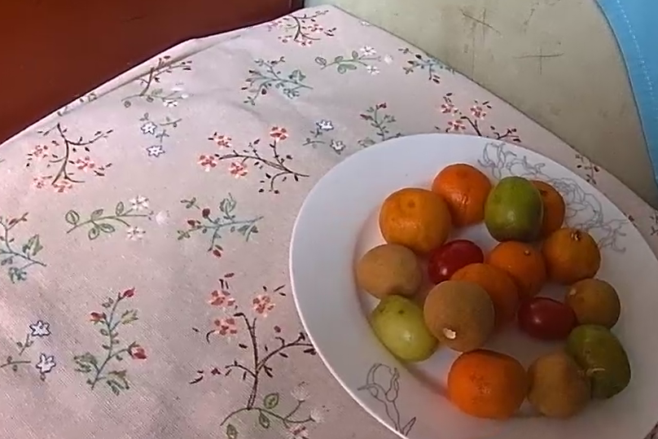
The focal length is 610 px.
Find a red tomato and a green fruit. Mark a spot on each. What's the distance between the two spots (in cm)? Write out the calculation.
Red tomato: pixel (451, 256), depth ≈ 27.2 cm
Green fruit: pixel (397, 322), depth ≈ 24.7 cm
Offset across the image ≈ 4.3 cm
Depth offset = 27.2 - 24.7 = 2.5 cm
Straight-line distance = sqrt(offset across the image^2 + depth offset^2) = sqrt(4.3^2 + 2.5^2) = 5.0 cm
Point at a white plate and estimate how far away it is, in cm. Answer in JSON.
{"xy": [334, 230], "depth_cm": 28.9}
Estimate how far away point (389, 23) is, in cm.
40.9
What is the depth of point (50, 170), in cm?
31.7
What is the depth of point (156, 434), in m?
0.235
